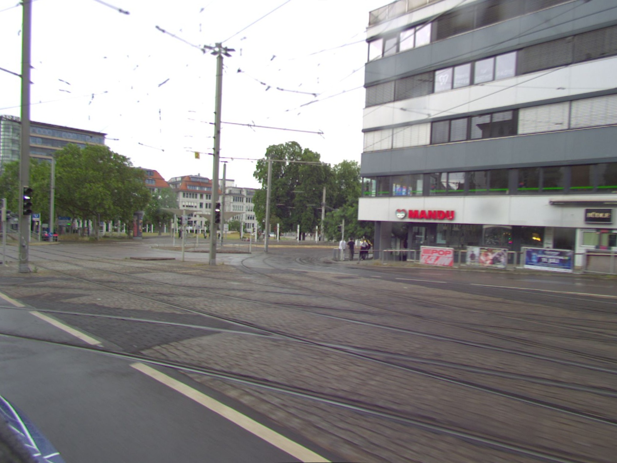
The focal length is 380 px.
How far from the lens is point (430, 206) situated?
915 inches

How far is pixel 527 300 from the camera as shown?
325 inches

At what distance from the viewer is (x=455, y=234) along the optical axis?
27359 mm

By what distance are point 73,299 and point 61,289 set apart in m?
2.23

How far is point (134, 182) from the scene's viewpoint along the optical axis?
61693 mm

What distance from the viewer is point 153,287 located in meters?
10.7

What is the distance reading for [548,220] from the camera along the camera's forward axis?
61.5 feet

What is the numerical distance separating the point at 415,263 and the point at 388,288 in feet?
35.4

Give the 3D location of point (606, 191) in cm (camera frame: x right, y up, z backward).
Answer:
(1375, 180, -1716)

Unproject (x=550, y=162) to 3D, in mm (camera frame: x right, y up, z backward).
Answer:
(12115, 3363, -18688)

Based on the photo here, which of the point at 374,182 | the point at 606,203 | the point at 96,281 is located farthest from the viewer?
the point at 374,182

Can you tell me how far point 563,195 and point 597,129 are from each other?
321cm

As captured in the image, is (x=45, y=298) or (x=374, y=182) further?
(x=374, y=182)

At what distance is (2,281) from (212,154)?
1078 centimetres

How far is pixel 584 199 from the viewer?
57.6 feet

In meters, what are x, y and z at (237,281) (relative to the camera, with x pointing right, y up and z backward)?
(-2.31, -1.60, -12.74)

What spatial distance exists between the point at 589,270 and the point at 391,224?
600 inches

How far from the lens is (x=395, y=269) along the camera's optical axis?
18.7m

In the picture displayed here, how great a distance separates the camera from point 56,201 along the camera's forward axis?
61052 millimetres

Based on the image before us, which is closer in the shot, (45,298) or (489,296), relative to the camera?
(489,296)

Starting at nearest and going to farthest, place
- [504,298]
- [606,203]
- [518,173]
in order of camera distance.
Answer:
[504,298] < [606,203] < [518,173]

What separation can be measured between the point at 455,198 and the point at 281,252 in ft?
104

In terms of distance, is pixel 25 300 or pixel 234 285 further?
pixel 234 285
